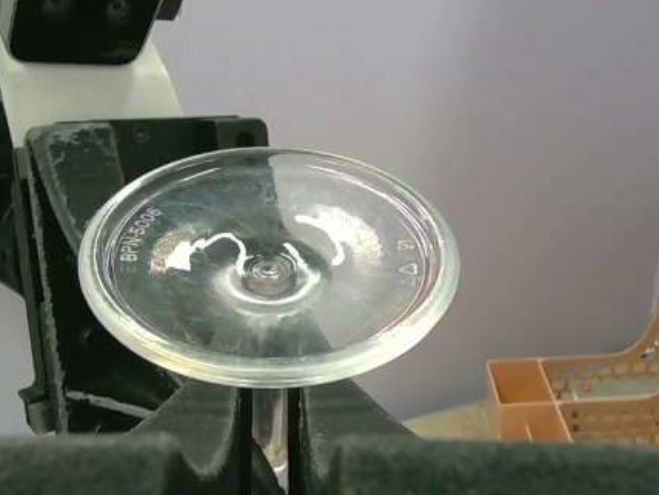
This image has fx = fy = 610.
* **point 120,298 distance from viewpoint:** 4 inches
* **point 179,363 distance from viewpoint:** 4 inches
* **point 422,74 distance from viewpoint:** 28 inches
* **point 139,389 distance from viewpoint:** 7 inches
